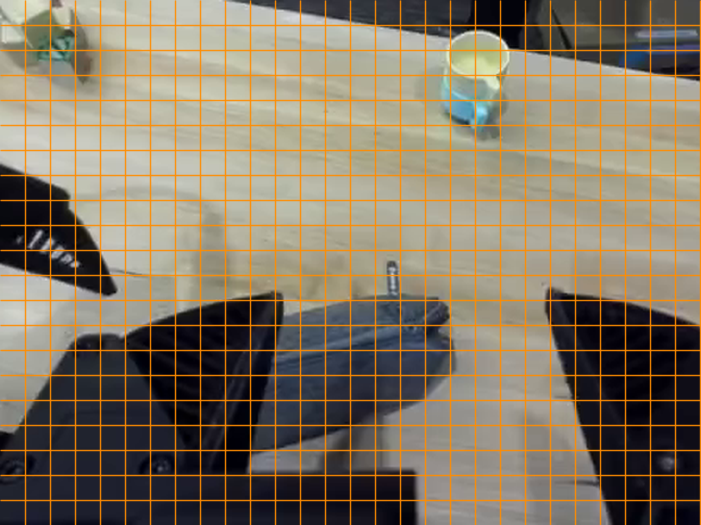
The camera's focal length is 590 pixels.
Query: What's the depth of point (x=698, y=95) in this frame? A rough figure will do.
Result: Maybe 58 centimetres.
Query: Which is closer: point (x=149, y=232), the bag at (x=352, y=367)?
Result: The bag at (x=352, y=367) sits closer.
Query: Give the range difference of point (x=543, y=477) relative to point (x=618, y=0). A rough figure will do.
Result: I'd say -129 centimetres.
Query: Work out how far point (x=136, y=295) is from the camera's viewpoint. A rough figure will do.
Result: Maybe 49 centimetres.
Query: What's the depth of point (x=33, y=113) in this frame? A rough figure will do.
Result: 56 centimetres or so.
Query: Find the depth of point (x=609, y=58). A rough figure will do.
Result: 166 centimetres from the camera.
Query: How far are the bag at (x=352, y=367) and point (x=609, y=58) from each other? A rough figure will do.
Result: Just about 163 centimetres.
